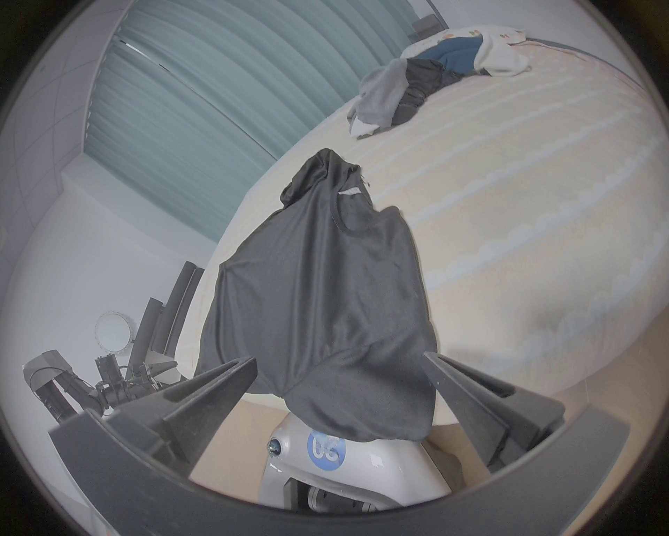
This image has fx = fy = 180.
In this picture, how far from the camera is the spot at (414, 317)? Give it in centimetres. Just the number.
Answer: 14
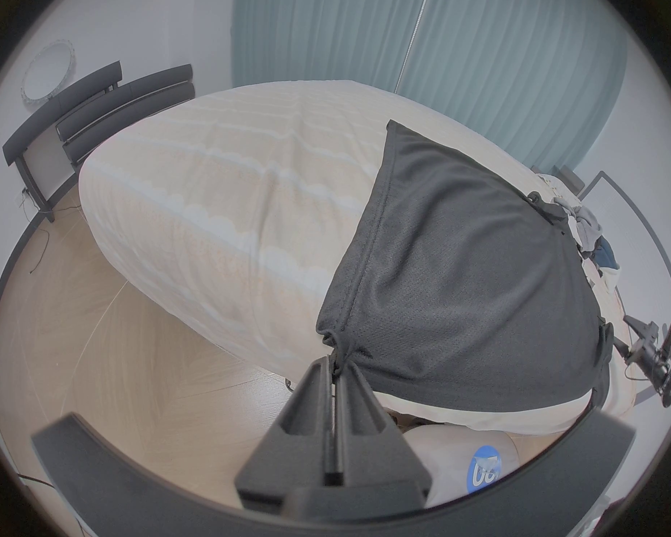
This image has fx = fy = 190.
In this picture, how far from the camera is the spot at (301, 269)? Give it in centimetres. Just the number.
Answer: 12
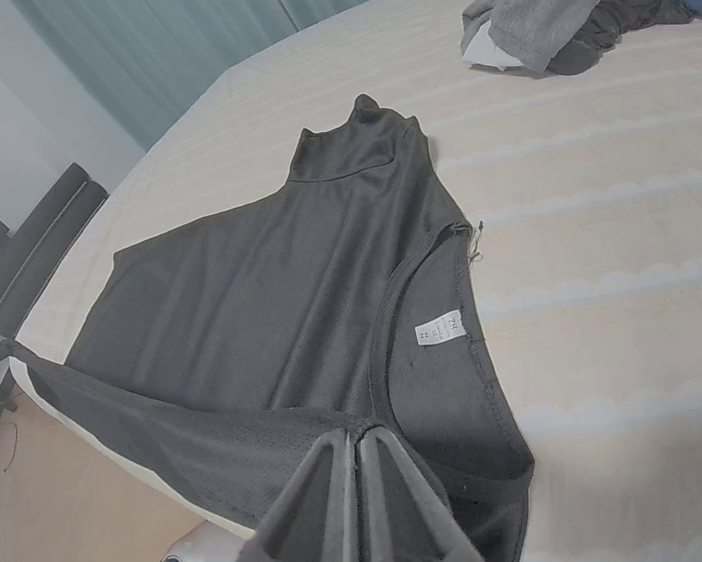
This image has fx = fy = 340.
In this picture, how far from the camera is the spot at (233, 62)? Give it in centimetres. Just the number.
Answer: 158
